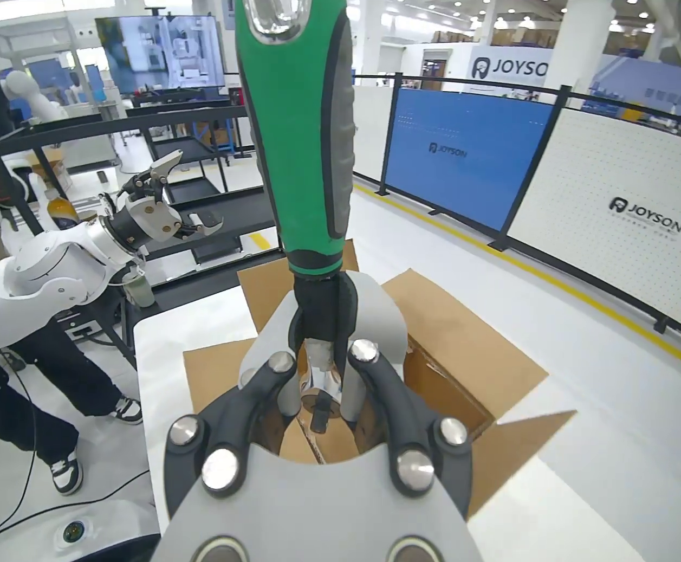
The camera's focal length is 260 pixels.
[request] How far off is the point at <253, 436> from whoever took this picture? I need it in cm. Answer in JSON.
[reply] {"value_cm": 6.6}
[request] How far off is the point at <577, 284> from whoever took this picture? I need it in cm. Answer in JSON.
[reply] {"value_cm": 196.9}
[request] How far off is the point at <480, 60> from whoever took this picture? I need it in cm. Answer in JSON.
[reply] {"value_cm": 314.8}
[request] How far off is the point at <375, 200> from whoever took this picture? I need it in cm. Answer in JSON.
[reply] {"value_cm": 291.8}
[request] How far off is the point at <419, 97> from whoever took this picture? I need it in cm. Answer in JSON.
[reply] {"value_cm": 241.8}
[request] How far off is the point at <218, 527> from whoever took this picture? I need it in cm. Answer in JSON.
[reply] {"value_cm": 4.7}
